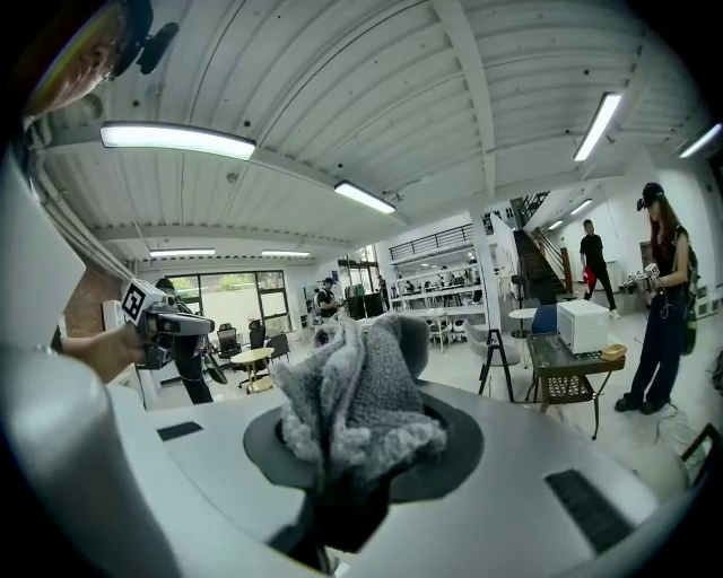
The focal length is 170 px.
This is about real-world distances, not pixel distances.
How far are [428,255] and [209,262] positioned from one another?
5559 mm

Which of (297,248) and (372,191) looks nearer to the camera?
(372,191)

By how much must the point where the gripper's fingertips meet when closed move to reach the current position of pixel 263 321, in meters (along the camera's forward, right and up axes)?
(4.789, -3.170, -0.866)

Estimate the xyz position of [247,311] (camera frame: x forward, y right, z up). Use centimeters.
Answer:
(458.4, -353.7, -57.5)

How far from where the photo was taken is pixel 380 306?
11.244 ft

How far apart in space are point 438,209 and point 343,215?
215.4 centimetres

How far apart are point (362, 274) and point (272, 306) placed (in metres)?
3.316

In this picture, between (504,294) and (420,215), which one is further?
(504,294)

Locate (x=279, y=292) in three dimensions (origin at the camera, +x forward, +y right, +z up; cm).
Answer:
(543.0, -287.5, -3.0)

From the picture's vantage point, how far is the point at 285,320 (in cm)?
544.0

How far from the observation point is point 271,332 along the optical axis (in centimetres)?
502.2

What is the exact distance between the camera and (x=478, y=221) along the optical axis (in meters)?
2.963

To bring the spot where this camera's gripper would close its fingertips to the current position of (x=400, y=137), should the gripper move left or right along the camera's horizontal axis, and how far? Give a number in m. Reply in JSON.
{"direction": "right", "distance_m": 0.419}

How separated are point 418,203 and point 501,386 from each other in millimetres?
3503

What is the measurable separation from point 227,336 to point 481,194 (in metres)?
6.828

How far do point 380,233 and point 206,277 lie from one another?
5065 millimetres

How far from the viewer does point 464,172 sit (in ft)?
7.404

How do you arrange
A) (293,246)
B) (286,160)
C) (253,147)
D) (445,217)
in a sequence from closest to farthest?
(253,147), (286,160), (445,217), (293,246)

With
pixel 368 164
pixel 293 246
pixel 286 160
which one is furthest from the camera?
pixel 293 246

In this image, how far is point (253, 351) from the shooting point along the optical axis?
7.308 ft

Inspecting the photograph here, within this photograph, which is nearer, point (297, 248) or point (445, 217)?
point (445, 217)

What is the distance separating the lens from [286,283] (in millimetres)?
5289

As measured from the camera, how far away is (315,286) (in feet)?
19.055

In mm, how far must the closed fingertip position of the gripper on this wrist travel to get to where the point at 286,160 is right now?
2203

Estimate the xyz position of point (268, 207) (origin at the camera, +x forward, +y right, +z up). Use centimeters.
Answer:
(242.4, -158.3, 139.9)

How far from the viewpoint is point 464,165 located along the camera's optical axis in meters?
2.079

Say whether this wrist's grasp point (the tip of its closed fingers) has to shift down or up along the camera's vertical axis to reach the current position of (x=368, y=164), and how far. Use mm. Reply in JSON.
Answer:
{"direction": "up", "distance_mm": 1763}
